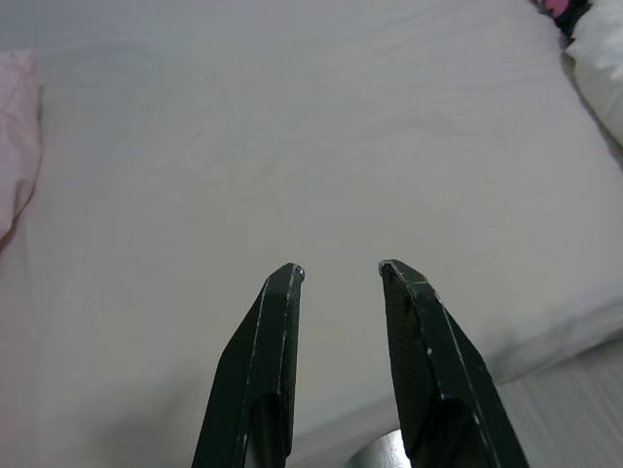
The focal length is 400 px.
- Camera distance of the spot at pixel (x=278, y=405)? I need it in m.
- 0.068 meters
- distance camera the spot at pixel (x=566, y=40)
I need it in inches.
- 21.5 inches
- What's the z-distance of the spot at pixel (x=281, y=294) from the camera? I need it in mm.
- 86 millimeters
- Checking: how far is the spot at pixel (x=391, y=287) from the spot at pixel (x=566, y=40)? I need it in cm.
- 61.8 centimeters
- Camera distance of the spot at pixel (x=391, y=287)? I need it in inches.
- 3.9 inches
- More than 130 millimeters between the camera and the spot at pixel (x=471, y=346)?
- No
